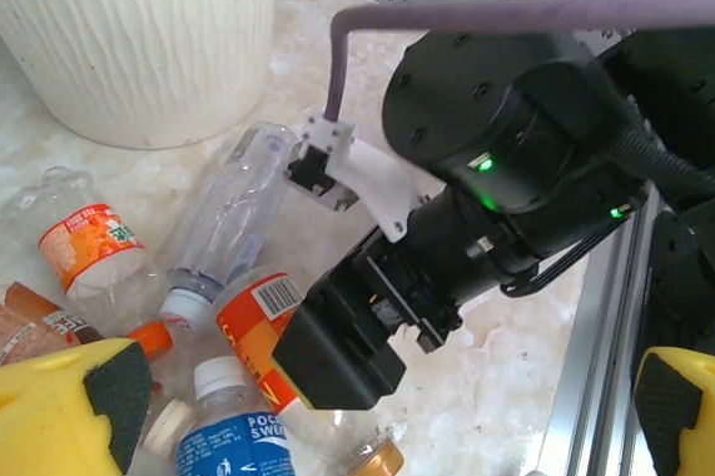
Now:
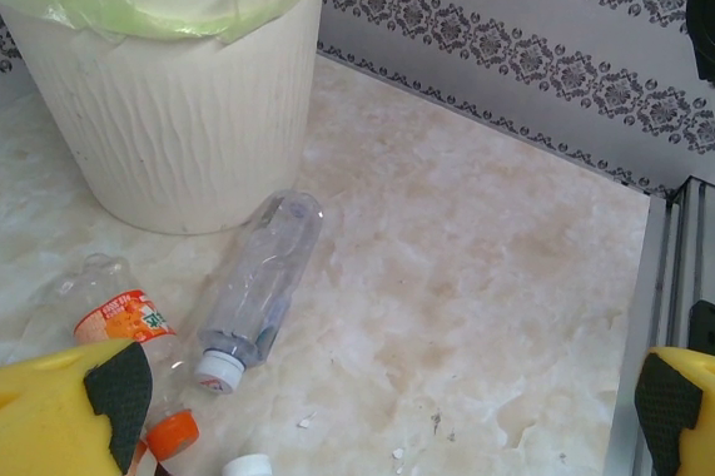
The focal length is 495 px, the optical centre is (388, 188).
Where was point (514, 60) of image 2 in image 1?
out of view
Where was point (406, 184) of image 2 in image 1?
[377, 98]
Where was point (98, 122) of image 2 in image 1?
[39, 23]
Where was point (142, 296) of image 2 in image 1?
[107, 209]
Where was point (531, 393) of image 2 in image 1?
[497, 298]
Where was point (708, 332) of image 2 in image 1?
[668, 241]
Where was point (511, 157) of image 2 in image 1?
hidden
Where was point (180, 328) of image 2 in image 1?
[149, 241]
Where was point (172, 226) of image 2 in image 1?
[133, 139]
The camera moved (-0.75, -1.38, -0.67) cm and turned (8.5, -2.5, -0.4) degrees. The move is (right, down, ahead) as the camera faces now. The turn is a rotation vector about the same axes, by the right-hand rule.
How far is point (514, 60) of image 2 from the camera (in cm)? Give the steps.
Same point in image 1: out of view, so can't triangulate
Depth: about 67.1 cm
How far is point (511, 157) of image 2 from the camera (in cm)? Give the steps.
Same point in image 1: hidden, so can't triangulate
Depth: about 62.4 cm
